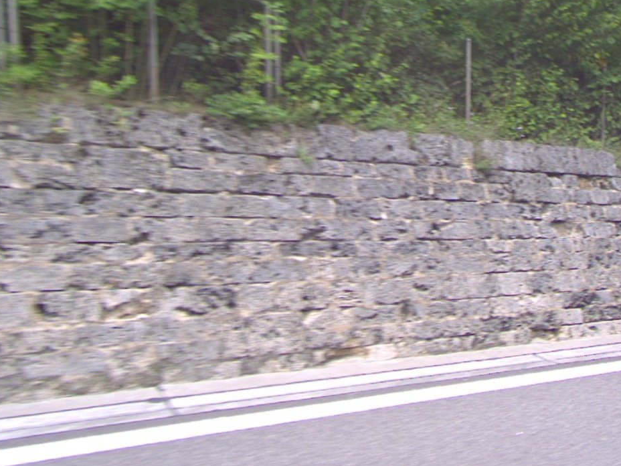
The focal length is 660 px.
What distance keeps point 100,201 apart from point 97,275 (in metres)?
0.59

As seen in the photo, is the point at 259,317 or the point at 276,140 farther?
the point at 276,140

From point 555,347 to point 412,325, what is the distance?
70.0 inches

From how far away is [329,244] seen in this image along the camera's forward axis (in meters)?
6.47

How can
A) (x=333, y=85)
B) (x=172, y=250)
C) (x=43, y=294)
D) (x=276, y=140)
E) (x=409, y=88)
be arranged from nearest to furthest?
(x=43, y=294) → (x=172, y=250) → (x=276, y=140) → (x=333, y=85) → (x=409, y=88)

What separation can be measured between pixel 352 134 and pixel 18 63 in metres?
3.24

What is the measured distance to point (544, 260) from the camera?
777cm

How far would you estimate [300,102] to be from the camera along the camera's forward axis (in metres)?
6.77

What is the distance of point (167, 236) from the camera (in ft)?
19.0

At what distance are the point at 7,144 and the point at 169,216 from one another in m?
1.37

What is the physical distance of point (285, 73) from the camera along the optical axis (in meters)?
6.96

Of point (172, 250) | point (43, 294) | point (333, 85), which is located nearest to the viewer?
point (43, 294)

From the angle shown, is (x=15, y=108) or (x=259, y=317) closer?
(x=15, y=108)

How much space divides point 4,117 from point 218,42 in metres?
1.97

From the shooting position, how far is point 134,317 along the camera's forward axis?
18.2 ft

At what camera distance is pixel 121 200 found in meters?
5.72

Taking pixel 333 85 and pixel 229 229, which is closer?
pixel 229 229

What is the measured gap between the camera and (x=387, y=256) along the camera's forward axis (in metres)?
6.75

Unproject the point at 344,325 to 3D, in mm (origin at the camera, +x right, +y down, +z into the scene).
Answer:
(340, 865, 6407)

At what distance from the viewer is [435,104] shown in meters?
7.92

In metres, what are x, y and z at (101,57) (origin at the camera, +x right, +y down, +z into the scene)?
(-1.91, -1.55, 6.13)

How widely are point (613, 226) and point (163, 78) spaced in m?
5.97

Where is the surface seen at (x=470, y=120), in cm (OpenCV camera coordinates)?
(193, -130, 780)
